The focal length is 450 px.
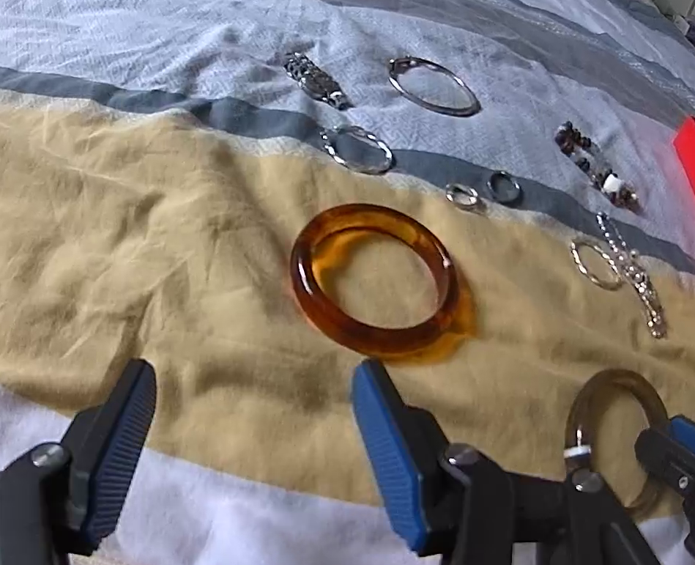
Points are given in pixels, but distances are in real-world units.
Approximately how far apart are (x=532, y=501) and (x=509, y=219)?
19.1 centimetres

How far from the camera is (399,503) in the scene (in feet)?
0.26

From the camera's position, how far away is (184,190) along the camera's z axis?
0.657ft

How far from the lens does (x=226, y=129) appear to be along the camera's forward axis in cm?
23.3

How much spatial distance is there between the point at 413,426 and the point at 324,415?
75 millimetres

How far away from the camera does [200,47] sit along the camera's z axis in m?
0.27

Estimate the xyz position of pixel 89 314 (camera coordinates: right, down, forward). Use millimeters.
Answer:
(-103, 14, 161)

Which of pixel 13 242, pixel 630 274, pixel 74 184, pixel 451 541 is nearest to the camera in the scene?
pixel 451 541

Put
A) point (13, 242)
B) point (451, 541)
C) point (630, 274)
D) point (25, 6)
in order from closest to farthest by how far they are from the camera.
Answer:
1. point (451, 541)
2. point (13, 242)
3. point (630, 274)
4. point (25, 6)

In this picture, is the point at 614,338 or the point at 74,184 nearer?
the point at 74,184

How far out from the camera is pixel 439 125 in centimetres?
27.3

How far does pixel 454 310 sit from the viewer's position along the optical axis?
195mm

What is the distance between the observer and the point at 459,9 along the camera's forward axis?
0.41 m

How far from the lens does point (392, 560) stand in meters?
0.14

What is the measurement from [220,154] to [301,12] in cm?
18.8

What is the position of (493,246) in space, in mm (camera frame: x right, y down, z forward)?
(77, -17, 226)

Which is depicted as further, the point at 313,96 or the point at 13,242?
the point at 313,96

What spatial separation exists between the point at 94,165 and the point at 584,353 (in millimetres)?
266

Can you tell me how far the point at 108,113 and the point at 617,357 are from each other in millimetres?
313

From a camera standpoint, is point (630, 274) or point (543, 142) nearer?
point (630, 274)

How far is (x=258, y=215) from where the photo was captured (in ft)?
0.66

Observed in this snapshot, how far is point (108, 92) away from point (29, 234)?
114mm

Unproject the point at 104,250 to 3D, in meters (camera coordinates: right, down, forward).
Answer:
(-0.106, -0.013, 0.176)
